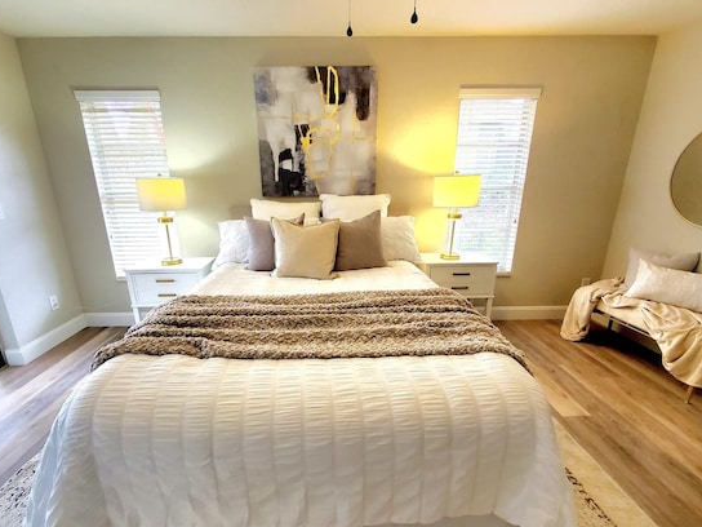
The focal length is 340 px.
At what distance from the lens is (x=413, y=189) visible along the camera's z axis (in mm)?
3021

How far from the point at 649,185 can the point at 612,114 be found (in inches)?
26.1

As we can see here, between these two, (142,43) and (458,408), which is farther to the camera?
(142,43)

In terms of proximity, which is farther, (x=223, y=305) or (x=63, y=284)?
(x=63, y=284)

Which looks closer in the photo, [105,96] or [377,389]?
[377,389]

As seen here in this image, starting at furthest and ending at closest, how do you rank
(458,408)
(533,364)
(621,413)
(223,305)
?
1. (533,364)
2. (621,413)
3. (223,305)
4. (458,408)

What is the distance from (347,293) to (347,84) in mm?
1867

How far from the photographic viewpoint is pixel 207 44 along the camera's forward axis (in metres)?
2.63

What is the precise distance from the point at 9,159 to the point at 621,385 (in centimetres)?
461

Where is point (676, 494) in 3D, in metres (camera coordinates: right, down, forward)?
(1.41, 1.01, 1.50)

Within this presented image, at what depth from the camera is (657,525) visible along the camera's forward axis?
4.44 ft

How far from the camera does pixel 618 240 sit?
3.19 meters

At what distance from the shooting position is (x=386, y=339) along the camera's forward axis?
4.23 ft

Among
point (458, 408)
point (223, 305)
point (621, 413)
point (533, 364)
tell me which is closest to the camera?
point (458, 408)

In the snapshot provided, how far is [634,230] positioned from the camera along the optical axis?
10.0 feet

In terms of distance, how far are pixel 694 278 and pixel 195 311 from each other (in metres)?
3.09

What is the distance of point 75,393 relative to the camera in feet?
3.15

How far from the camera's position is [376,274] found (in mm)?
2194

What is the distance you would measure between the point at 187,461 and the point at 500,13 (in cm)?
308

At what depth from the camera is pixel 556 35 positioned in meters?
2.82

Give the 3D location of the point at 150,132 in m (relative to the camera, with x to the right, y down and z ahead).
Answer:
(-1.68, -1.08, 2.75)

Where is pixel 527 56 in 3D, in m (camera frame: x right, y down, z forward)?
(1.39, -1.64, 2.85)

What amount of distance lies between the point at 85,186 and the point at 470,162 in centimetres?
332
